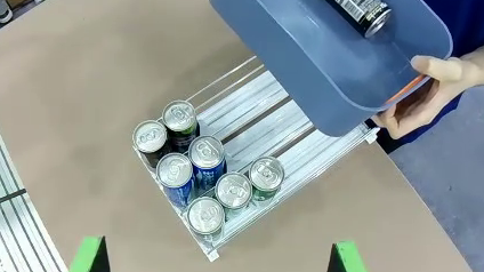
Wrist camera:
Which way do you tap the green can near (266, 169), left or right in this view, to open the gap between it and the black can near (355, 1)?
=> left
With scissors working down from the picture's top, which of the black can near (355, 1) or the green can near (266, 169) do they reach first?
=> the black can
Which sideways nudge to the black can near (355, 1) is the risky one with the green can near (266, 169) nearby, left or right from the camera's view?
=> left
